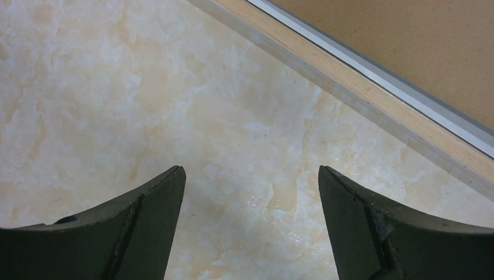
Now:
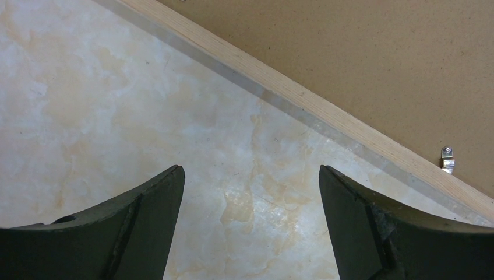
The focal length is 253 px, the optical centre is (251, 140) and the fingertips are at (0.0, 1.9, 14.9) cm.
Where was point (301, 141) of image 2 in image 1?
[346, 145]
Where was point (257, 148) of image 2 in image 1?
[306, 148]
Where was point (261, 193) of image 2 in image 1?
[305, 188]
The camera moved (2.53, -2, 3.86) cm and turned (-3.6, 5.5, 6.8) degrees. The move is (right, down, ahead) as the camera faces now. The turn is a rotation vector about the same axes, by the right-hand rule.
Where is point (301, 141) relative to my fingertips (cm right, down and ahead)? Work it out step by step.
Same point in image 1: (346, 145)
Lens distortion: small
Corrected for the turn = (346, 145) rotated by (3.6, -5.5, -6.8) degrees = (318, 120)
Shift in y = 120 - 141 = -21 px
Pixels from centre = 120 - 140 = -20 px
Depth = (focal length × move down - pixels from centre × move ahead) / shift = (253 × (-2) - (-20) × 3.86) / (-21) = (-506 - (-77.2)) / (-21) = -428.8 / (-21) = 20.4 cm
Right of the camera = (x - centre x) × depth / focal length = (301 - 251) × 20.4 / 253 = 4.0 cm
Down from the camera = (y - centre y) × depth / focal length = (141 - 140) × 20.4 / 253 = 0.1 cm
From the fingertips = (right, down, depth) - fingertips = (4.0, 0.1, 20.4) - (0.0, 1.9, 14.9) = (4.0, -1.8, 5.5) cm
Between the fingers? no
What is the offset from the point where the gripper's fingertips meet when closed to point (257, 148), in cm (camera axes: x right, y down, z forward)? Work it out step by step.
Same point in image 1: (306, 148)
Lens distortion: small
Corrected for the turn = (306, 148) rotated by (3.6, -5.5, -6.8) degrees = (281, 127)
Shift in x = 281 - 257 = 24 px
Pixels from centre = 281 - 251 = 30 px
Depth = (focal length × move right - pixels from centre × move ahead) / shift = (253 × 2.53 - 30 × 3.86) / 24 = (640.09 - 115.8) / 24 = 524.29 / 24 = 21.8 cm
Right of the camera = (x - centre x) × depth / focal length = (257 - 251) × 21.8 / 253 = 0.5 cm
Down from the camera = (y - centre y) × depth / focal length = (148 - 140) × 21.8 / 253 = 0.7 cm
From the fingertips = (right, down, depth) - fingertips = (0.5, 0.7, 21.8) - (0.0, 1.9, 14.9) = (0.5, -1.2, 6.9) cm
Between the fingers? no
